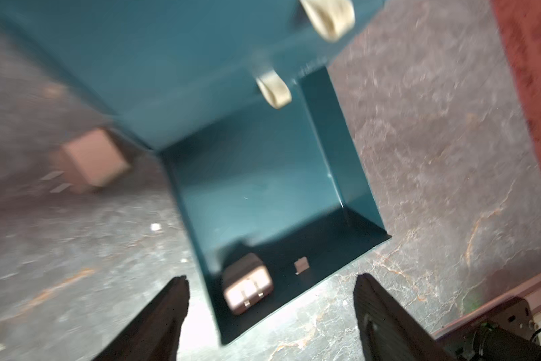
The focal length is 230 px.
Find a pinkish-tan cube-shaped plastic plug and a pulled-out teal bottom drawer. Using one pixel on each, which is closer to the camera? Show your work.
Pinkish-tan cube-shaped plastic plug: at (248, 288), depth ≈ 20.3 cm
Pulled-out teal bottom drawer: at (335, 139), depth ≈ 26.7 cm
Depths: 20.3 < 26.7
Closer to the camera: pinkish-tan cube-shaped plastic plug
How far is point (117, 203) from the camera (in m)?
0.225
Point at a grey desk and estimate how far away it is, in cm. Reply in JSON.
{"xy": [439, 133], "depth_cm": 36.0}
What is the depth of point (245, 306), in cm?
20.1
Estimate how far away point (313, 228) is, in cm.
27.8
